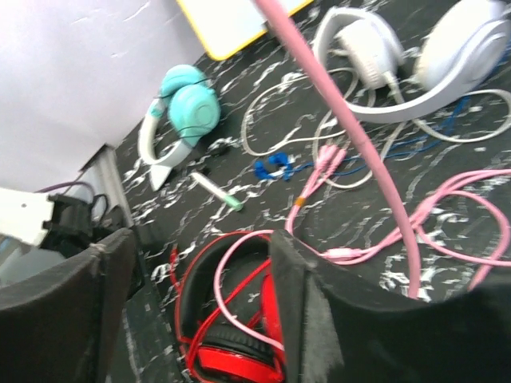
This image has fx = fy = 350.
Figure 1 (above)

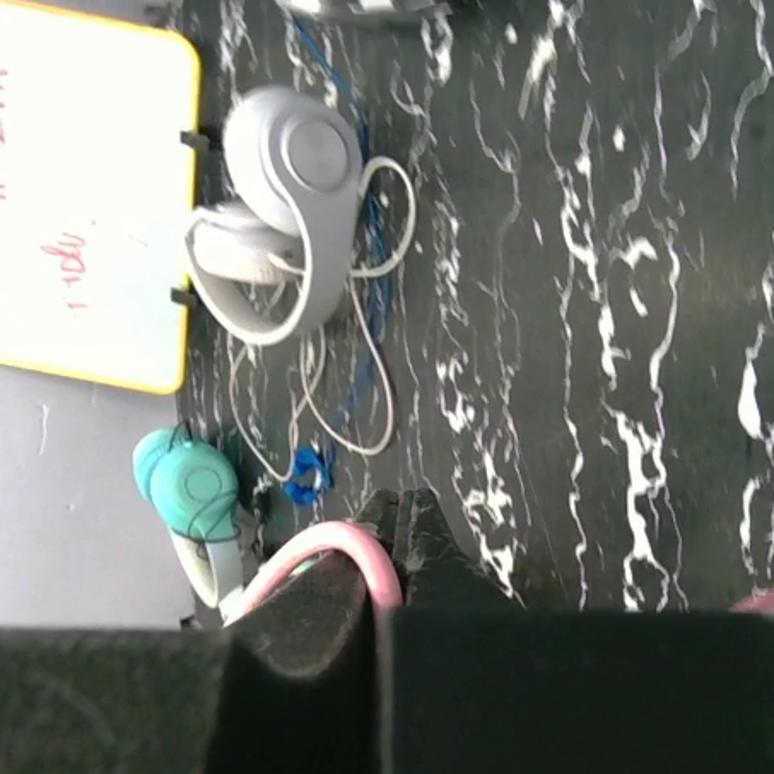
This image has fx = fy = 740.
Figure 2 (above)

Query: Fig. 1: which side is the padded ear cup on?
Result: Right
